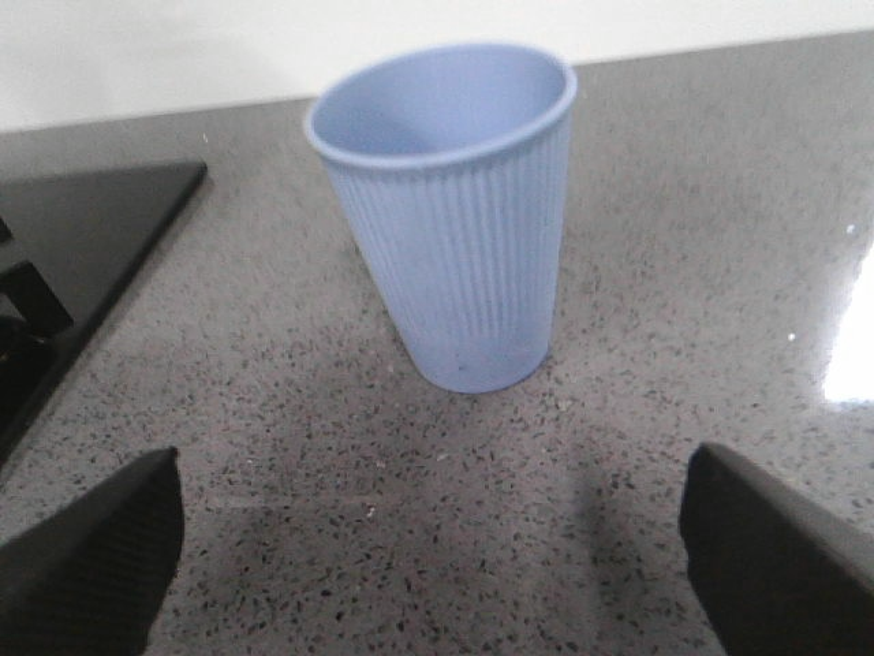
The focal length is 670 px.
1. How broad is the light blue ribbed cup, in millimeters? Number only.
72
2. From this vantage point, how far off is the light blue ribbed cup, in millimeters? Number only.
187
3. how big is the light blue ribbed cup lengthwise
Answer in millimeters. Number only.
116
